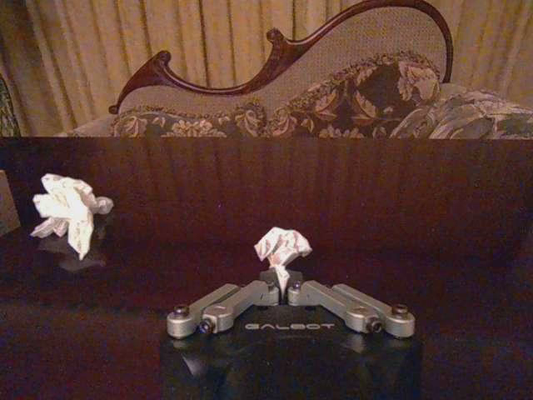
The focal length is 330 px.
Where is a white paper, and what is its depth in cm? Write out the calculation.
Position in the image: (69, 206)
Endpoints: (56, 234), (82, 180)
Span in pixels = sqrt((82 - 56)**2 + (234 - 180)**2) = 60 px
True span ~ 5.3 cm
Depth = focal length * true span / span in pixels = 330 * 5.3 / 60 = 29.1 cm
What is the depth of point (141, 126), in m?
1.479
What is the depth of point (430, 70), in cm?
127.4
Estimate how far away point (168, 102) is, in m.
1.640
